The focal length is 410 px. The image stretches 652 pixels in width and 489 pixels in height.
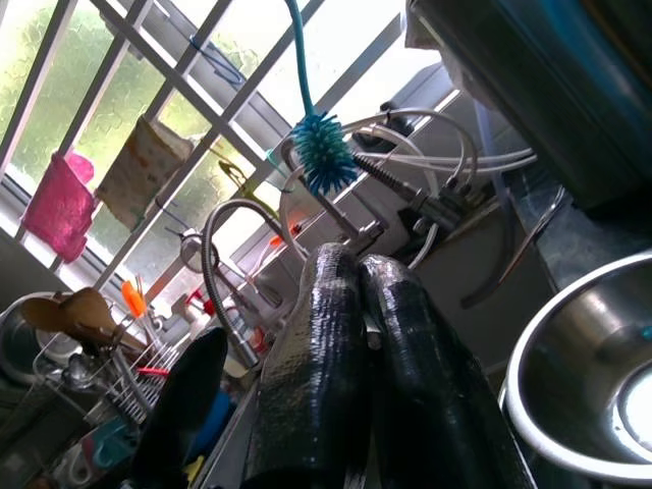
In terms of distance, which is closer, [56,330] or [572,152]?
[572,152]

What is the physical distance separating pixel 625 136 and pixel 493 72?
4.01 inches

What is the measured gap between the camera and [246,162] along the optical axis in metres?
0.691

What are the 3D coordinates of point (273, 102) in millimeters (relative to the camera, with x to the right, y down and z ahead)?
(-92, -241, 711)

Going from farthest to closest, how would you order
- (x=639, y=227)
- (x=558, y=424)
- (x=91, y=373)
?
1. (x=91, y=373)
2. (x=639, y=227)
3. (x=558, y=424)

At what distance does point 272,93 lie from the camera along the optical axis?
70.6cm

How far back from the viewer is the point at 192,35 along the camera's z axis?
0.631 meters

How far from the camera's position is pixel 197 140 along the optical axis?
0.716m

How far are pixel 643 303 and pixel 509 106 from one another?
0.183 meters

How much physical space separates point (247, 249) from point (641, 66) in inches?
25.26

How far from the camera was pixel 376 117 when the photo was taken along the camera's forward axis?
45.6 cm

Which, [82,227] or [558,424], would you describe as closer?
[558,424]

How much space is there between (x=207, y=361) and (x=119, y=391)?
0.679 metres

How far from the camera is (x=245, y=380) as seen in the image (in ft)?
2.522

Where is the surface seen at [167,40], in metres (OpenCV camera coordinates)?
(-0.269, -0.339, 0.688)

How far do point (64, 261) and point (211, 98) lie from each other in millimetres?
520

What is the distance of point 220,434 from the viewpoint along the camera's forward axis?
0.658 m

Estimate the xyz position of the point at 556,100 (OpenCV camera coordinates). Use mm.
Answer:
(168, -102, 294)

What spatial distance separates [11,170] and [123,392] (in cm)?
56.9

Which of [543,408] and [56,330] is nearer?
[543,408]

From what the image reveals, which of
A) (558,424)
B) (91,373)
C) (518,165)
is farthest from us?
(91,373)

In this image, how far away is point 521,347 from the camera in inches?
8.96

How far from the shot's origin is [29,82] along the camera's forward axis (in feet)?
2.472
